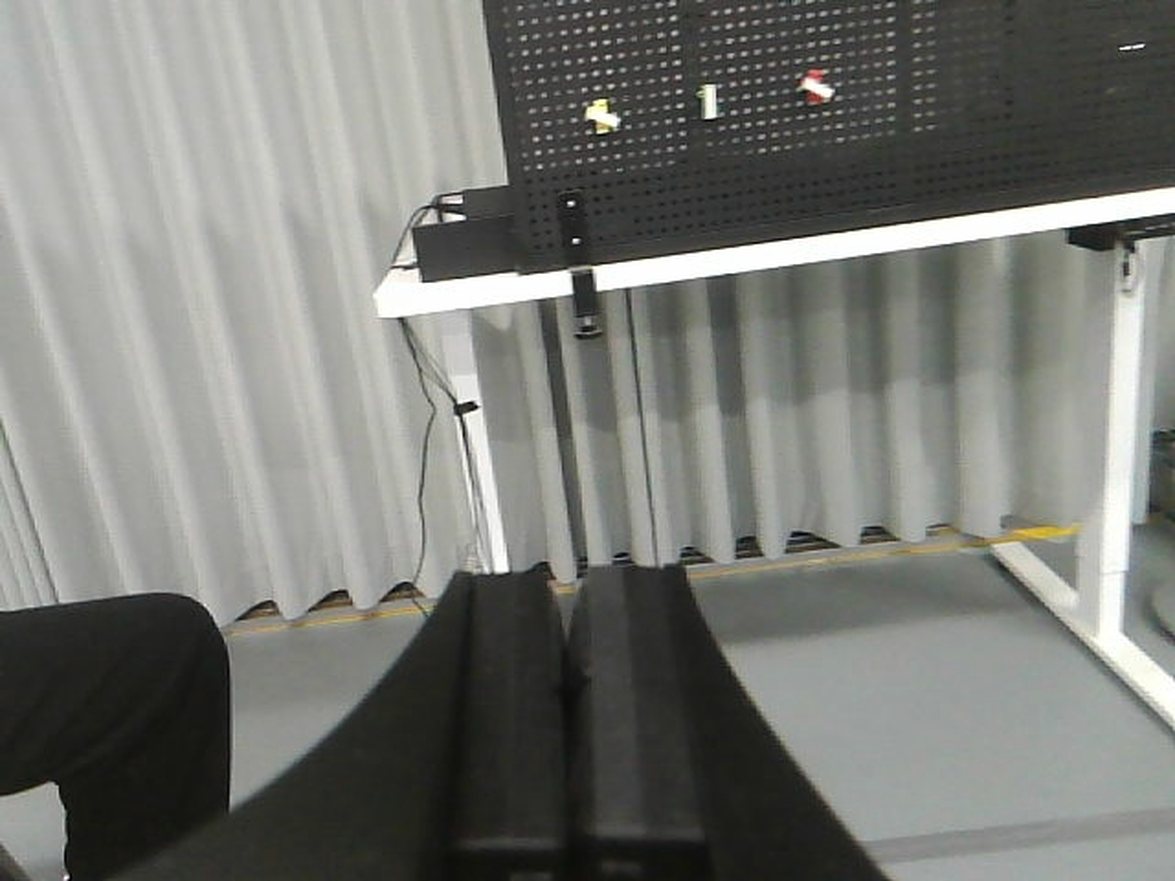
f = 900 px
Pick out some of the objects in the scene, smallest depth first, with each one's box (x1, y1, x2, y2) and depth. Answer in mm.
black pegboard: [485, 0, 1175, 270]; 1075 mm
black box: [413, 187, 516, 283]; 1139 mm
white corrugated panel: [0, 0, 503, 620]; 1921 mm
white corrugated panel: [476, 233, 1111, 578]; 1938 mm

